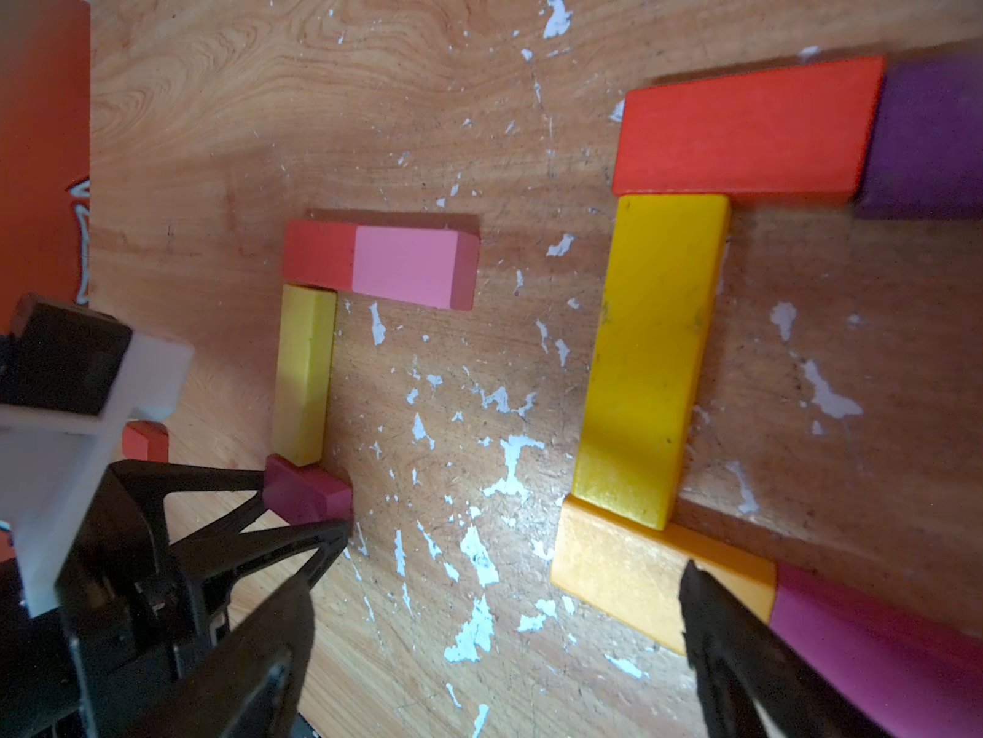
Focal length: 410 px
Operator: Project the fingertip-to-pink block at (x=412, y=266) vector onto the approach axis: how long is it, in centimeters?
Robot: 10.7 centimetres in the pointing direction.
Operator: Shift needed to aim at the red block at (x=317, y=251), excluding any forward motion, in centimeters?
Robot: Roughly 9.1 centimetres left and 4.1 centimetres up.
Operator: how much sideways and how much vertical for the gripper to target the pink block at (x=412, y=266)
I need it in centimeters.
Robot: Move 3.7 centimetres left and 4.4 centimetres up to align with the pink block at (x=412, y=266).
Operator: Ignoring left-right and up-down, how far ahead of the fingers along the gripper's pointing direction is the red block at (x=317, y=251), in centimeters?
Robot: 14.3 centimetres from the fingertips.
